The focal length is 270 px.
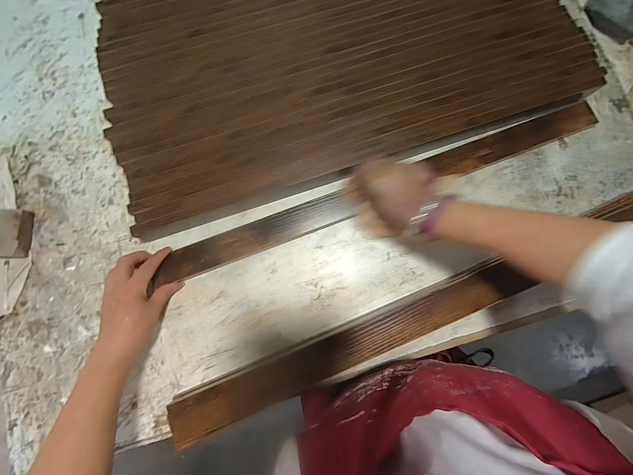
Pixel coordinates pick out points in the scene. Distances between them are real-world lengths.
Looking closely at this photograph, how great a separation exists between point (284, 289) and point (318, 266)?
2.41 inches

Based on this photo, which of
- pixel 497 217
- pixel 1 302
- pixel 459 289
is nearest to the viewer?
pixel 497 217

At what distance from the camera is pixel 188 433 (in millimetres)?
324

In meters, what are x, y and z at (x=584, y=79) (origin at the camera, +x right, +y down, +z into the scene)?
(0.431, -0.253, 0.433)

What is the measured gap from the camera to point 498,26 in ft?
1.442

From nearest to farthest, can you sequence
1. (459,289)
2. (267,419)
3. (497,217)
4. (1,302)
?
1. (497,217)
2. (459,289)
3. (1,302)
4. (267,419)

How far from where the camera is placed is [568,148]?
458 millimetres

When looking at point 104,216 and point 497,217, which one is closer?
point 497,217

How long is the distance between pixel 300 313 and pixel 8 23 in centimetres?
70.6

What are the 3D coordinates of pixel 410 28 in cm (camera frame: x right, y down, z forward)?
(15.0, -33.3, 43.0)

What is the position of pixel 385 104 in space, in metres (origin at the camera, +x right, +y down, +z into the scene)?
(0.105, -0.203, 0.411)

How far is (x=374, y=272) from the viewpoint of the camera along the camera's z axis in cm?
41.4

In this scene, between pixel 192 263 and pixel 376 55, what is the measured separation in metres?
0.426

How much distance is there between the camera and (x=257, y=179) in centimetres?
38.7

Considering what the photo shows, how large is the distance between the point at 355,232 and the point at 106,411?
370 mm

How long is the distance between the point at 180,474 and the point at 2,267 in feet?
4.388

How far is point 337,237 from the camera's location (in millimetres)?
420

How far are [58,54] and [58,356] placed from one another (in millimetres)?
495

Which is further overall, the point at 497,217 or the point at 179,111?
the point at 179,111

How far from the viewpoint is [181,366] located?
1.271 ft

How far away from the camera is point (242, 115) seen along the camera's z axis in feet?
1.316

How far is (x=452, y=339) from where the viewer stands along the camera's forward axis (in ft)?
1.317

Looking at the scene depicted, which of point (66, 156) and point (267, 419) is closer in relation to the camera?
point (66, 156)
